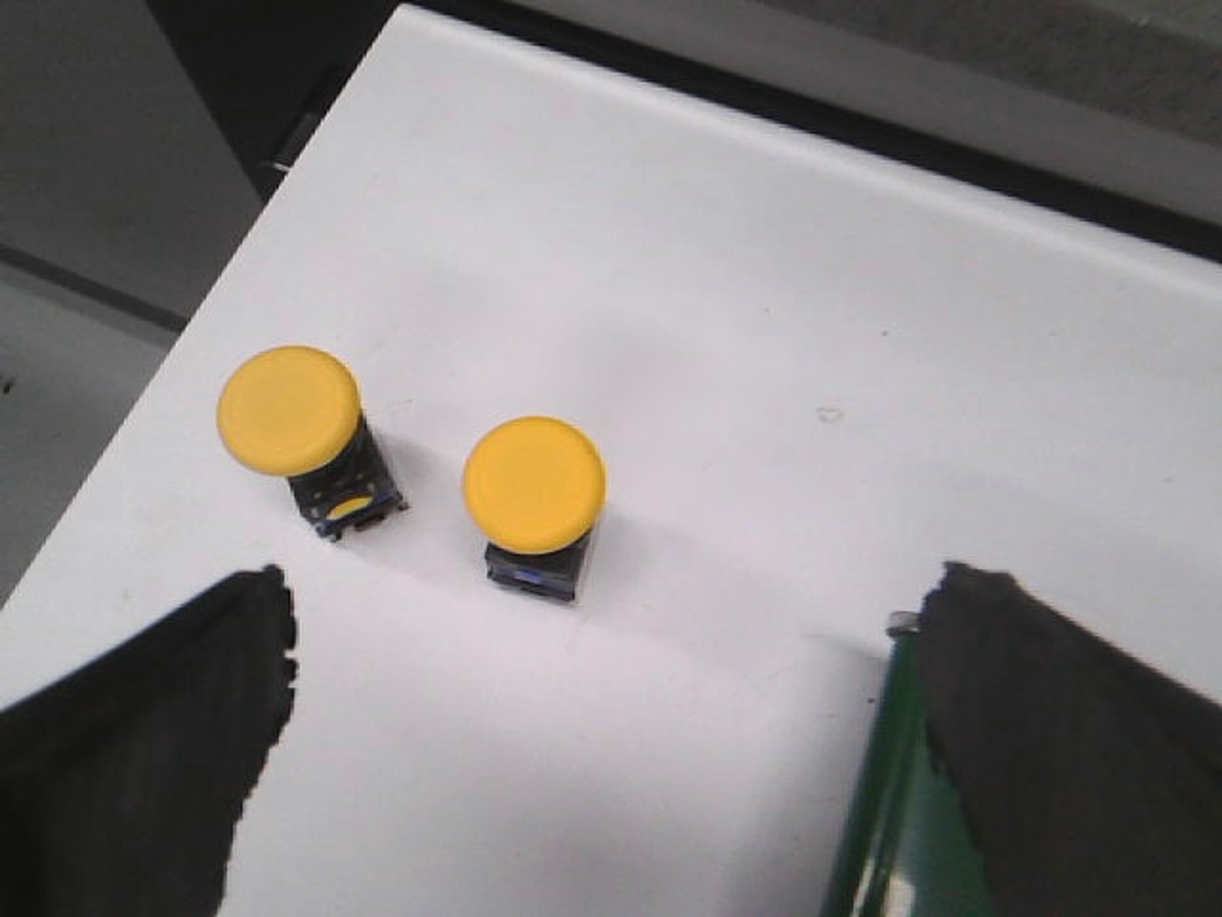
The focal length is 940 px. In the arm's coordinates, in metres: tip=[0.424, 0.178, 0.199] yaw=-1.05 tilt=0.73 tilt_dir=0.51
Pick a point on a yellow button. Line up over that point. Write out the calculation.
Yellow button: at (531, 478)
Where the gripper would land: (579, 745)
Gap right in the image ≈ -0.016 m
Gap up in the image ≈ 0.062 m
Image right, in the arm's axes = (cos(yaw), sin(yaw)) = (cos(-1.05), sin(-1.05)) = (0.498, -0.867)
Image up, in the arm's axes = (-sin(yaw), cos(yaw)) = (0.867, 0.498)
Move = gap right · image right + gap up · image up = -0.016 · (0.498, -0.867) + 0.062 · (0.867, 0.498) = (0.046, 0.045) m
Target = tip + move = (0.424, 0.178) + (0.046, 0.045) = (0.470, 0.223) m
Distance to move = √(0.046² + 0.045²) = 0.064 m
Lined up already (within 0.02 m)? 0.064 ≥ 0.02, so no
